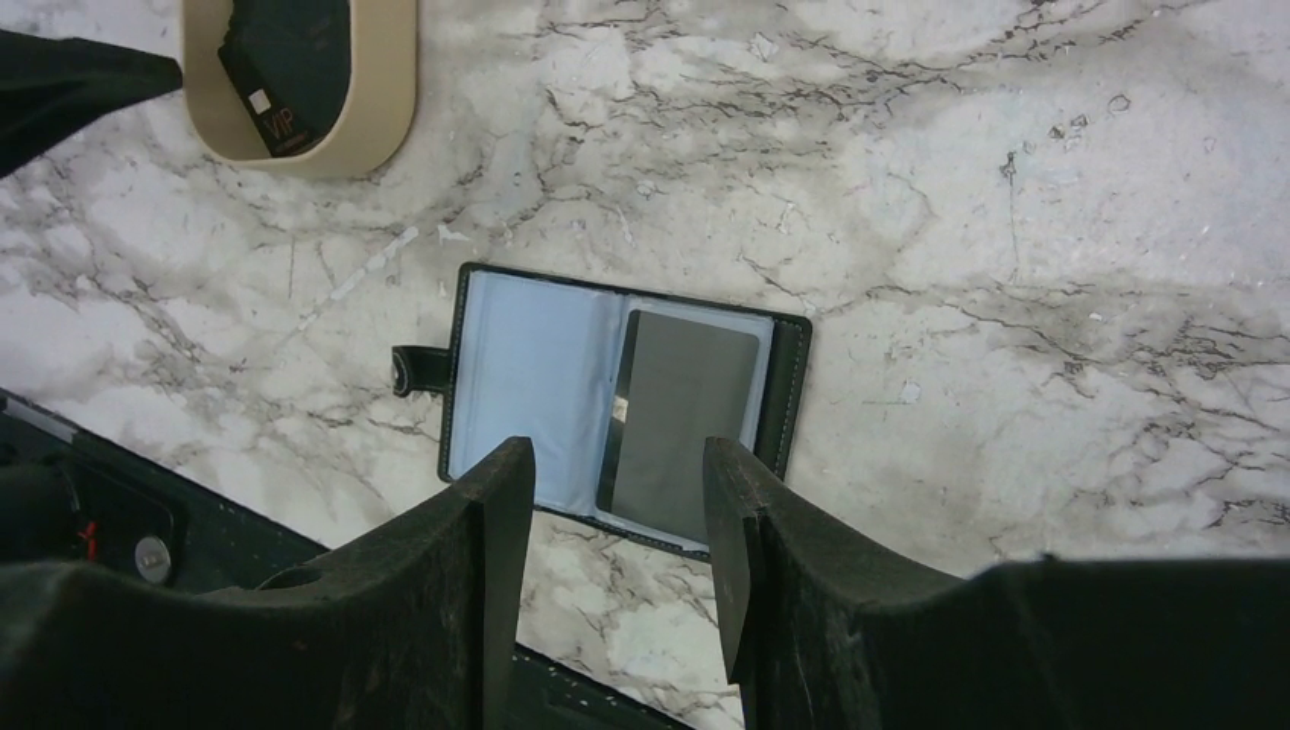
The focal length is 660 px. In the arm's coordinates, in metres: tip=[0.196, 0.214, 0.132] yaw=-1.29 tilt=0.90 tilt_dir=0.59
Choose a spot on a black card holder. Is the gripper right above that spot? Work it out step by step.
Black card holder: pixel (428, 365)
Spot straight below the gripper: (734, 408)
Offset right in the image: about -0.142 m
Offset up in the image: about 0.015 m
Image right, in the arm's axes = (cos(yaw), sin(yaw)) = (cos(-1.29), sin(-1.29)) = (0.277, -0.961)
Image up, in the arm's axes = (-sin(yaw), cos(yaw)) = (0.961, 0.277)
Move = offset right * image right + offset up * image up = -0.142 * (0.277, -0.961) + 0.015 * (0.961, 0.277) = (-0.025, 0.141) m
Target = tip + move = (0.196, 0.214) + (-0.025, 0.141) = (0.171, 0.355) m
Length of the move = sqrt((-0.025)^2 + 0.141^2) = 0.143 m
Lined up (within 0.02 m)? 0.143 >= 0.02, so no
